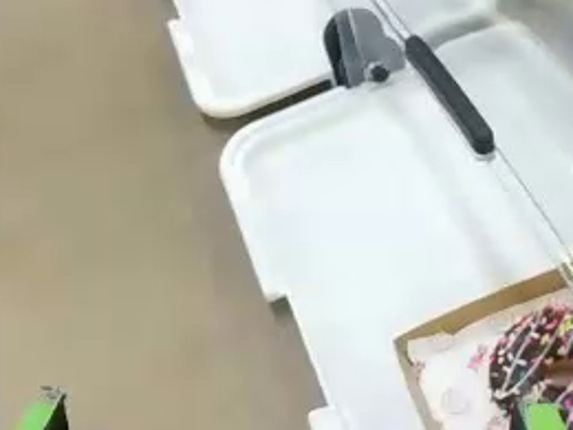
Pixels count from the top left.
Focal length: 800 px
Q1. distance from camera to the chocolate donut at (563, 364) in cm?
A1. 46 cm

Q2. distance from camera to the spot at (496, 223) in cm?
A2. 58 cm

Q3. Along the viewing direction, how far away is the spot at (384, 243) in cm?
A3. 60 cm

Q4. need distance the spot at (382, 245) to the chocolate donut at (563, 364)
(in cm)
A4. 18 cm

Q5. What is the distance between the camera and the spot at (437, 278) in cm?
A5. 57 cm

Q6. What's the distance from my viewpoint to the spot at (382, 298) in cm?
A6. 57 cm

